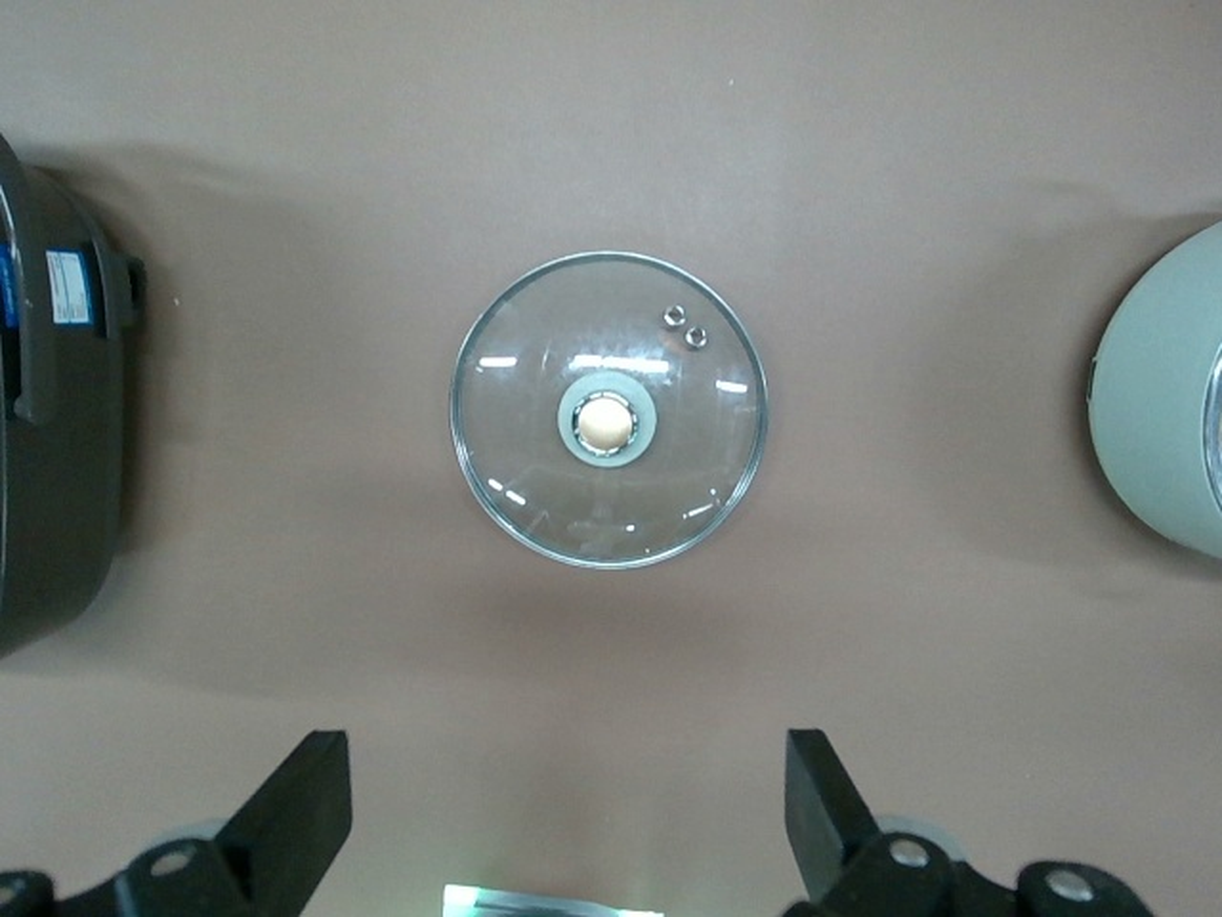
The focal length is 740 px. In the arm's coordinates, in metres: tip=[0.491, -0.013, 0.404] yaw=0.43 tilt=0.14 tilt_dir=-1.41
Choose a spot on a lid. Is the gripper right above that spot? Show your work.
Lid: at (608, 400)
Going straight down, the gripper lands at: (621, 438)
Gap right in the image: about -0.009 m
Gap up in the image: about 0.027 m
Image right, in the arm's axes = (cos(yaw), sin(yaw)) = (cos(0.43), sin(0.43)) = (0.909, 0.417)
Image up, in the arm's axes = (-sin(yaw), cos(yaw)) = (-0.417, 0.909)
Move = gap right * image right + gap up * image up = -0.009 * (0.909, 0.417) + 0.027 * (-0.417, 0.909) = (-0.019, 0.021) m
Goal = tip + move = (0.491, -0.013) + (-0.019, 0.021) = (0.472, 0.008) m
Distance to move = sqrt((-0.019)^2 + 0.021^2) = 0.028 m
Lined up (within 0.02 m)? 0.028 >= 0.02, so no
